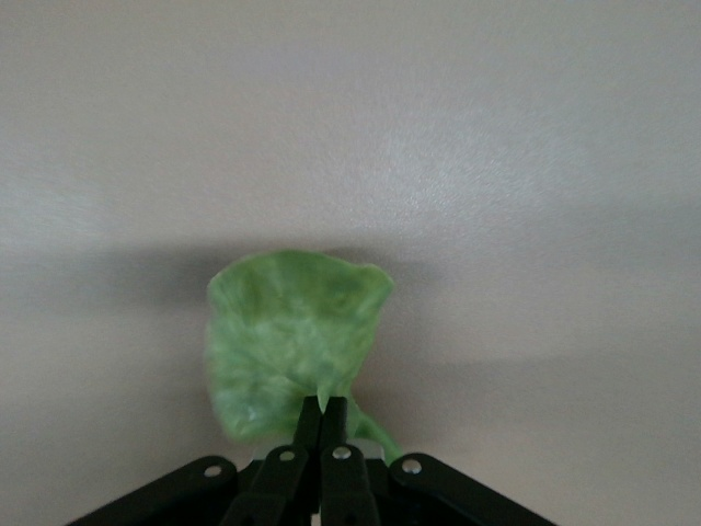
(1) At which pixel can you see a leaf, and how far away, in cm?
Solution: (290, 328), 15cm
(2) Please give distance of point (295, 123) from point (338, 88). Answer in cm. No need to be exact. Digits only.
Solution: 2
(3) Let me know the depth of point (278, 426). Answer in cm. No need to be exact. Digits only.
Solution: 16
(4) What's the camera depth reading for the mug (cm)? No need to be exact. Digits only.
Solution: not in this picture
